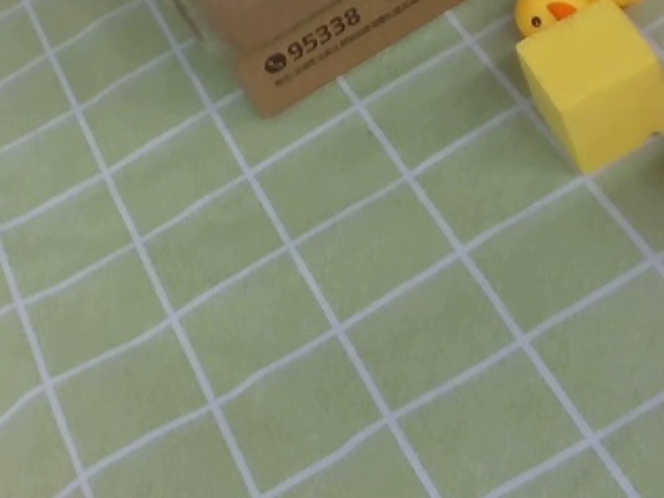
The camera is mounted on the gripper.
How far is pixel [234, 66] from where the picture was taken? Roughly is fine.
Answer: 0.47 m.
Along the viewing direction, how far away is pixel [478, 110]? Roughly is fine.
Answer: 0.47 m.
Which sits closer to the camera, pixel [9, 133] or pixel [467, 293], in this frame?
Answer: Pixel [467, 293].
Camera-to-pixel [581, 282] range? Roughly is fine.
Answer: 0.42 m.
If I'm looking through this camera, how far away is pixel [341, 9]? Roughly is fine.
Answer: 0.47 m.
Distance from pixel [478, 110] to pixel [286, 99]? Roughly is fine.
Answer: 0.08 m.
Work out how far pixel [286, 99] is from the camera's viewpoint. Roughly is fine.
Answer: 0.49 m.
